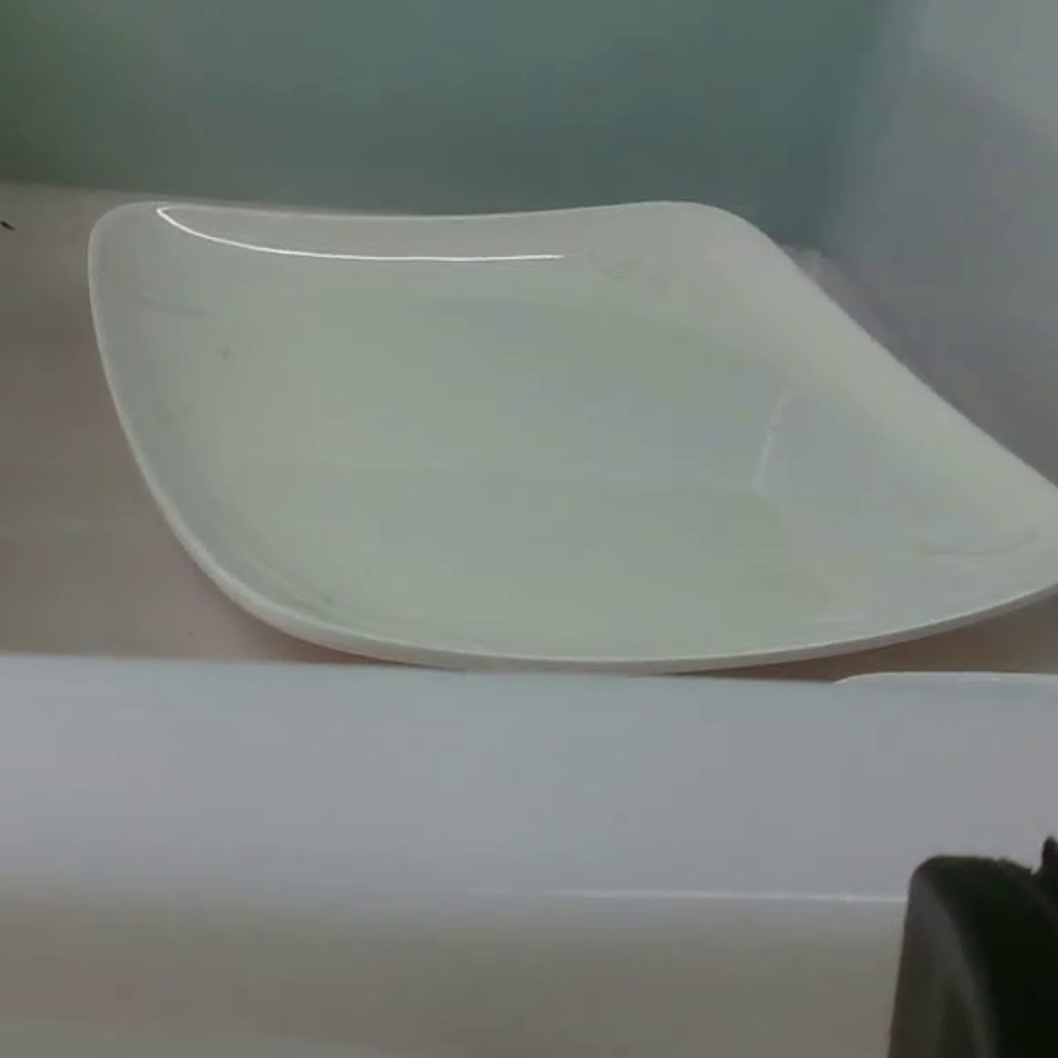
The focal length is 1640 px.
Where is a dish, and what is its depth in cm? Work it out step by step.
Pixel: (533, 438)
Opposite edges: (128, 437), (989, 437)
Size in pixels = 989 - 128 = 861 px
Actual size: about 25.6 cm
Distance = focal length * actual size / size in pixels = 1640 * 25.6 / 861 = 48.8 cm
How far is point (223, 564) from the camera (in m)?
0.40
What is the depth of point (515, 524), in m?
0.44
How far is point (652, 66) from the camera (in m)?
0.58
